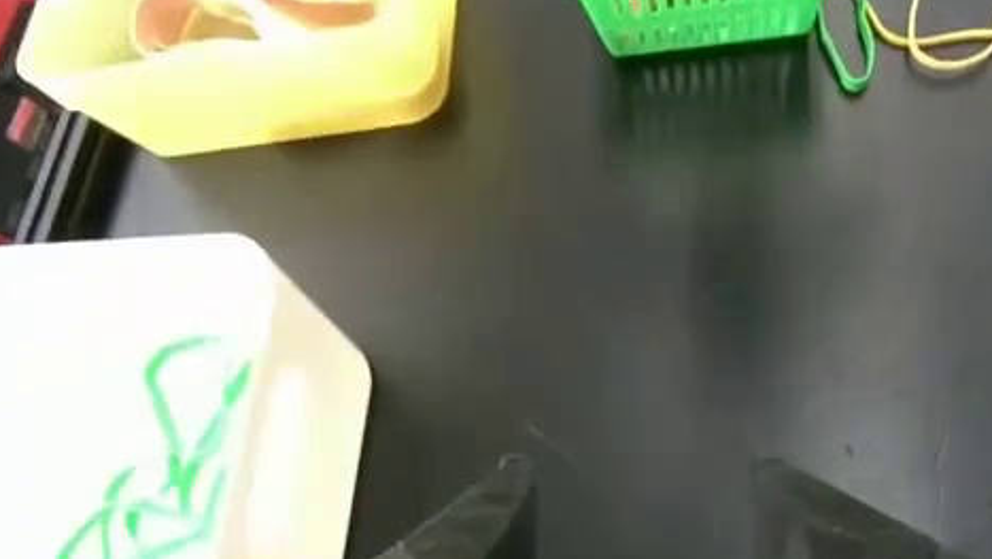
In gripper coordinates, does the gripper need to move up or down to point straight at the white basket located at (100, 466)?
down
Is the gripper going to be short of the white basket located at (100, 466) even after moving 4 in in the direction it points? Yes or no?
yes
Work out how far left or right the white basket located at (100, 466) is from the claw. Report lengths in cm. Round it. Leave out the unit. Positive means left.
22
